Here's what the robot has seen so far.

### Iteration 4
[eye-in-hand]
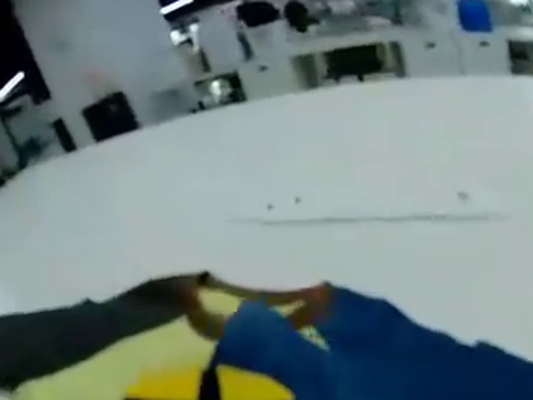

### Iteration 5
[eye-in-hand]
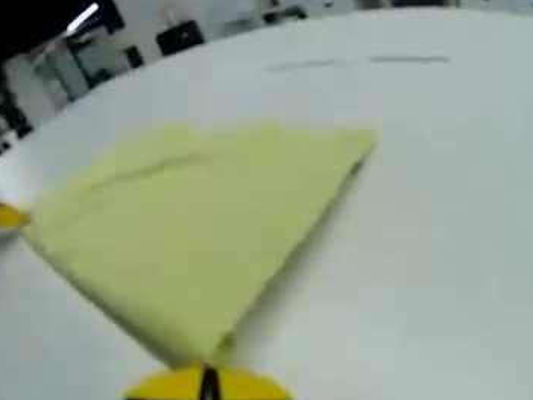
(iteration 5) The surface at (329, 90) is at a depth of 371 mm.
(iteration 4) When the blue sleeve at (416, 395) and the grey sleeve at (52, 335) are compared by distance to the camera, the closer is the blue sleeve.
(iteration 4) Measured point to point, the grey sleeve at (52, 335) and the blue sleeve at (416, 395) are 354 mm apart.
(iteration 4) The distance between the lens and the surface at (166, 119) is 2770 mm.
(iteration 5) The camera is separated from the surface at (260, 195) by 217 mm.
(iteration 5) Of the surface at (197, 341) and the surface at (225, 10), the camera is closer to the surface at (197, 341).
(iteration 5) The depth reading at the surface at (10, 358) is 156 mm.
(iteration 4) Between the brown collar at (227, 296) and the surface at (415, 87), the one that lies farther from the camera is the surface at (415, 87).
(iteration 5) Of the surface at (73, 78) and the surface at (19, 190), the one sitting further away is the surface at (73, 78).
